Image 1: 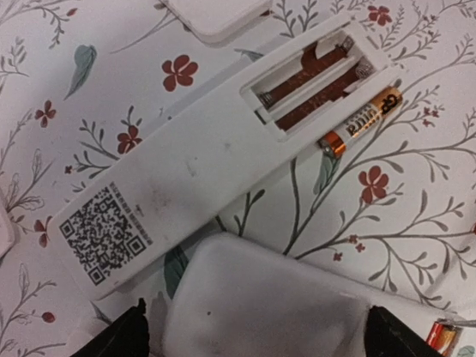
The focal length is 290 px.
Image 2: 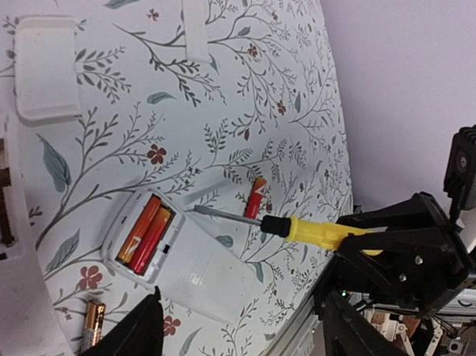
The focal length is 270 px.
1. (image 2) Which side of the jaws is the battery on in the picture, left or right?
left
